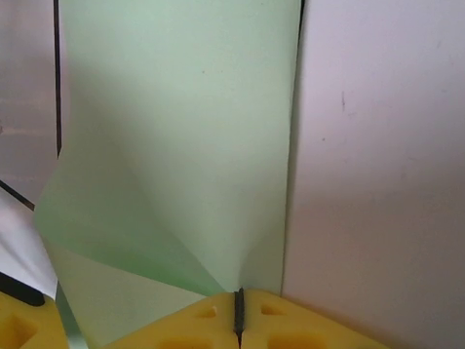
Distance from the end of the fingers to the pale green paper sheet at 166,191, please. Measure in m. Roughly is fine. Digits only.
0.04
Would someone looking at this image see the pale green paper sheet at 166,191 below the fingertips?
no
